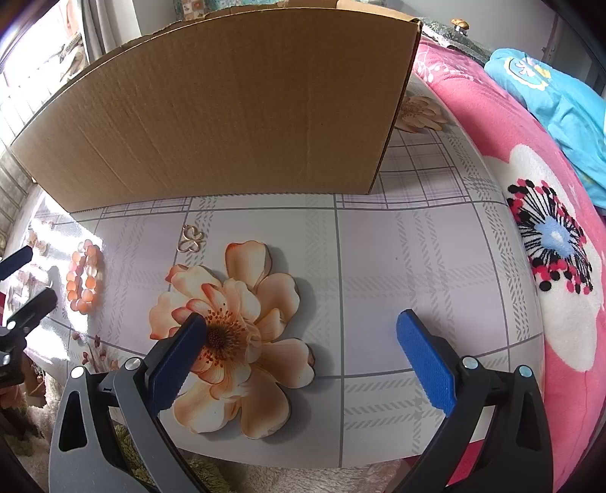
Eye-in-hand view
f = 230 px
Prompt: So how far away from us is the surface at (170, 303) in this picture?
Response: 11.9 cm

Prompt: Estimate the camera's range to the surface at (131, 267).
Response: 12.9 cm

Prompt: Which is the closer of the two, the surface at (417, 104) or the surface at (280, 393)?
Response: The surface at (280, 393)

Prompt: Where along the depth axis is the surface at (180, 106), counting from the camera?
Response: 8.2 cm

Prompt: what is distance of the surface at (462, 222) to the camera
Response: 12.3 cm

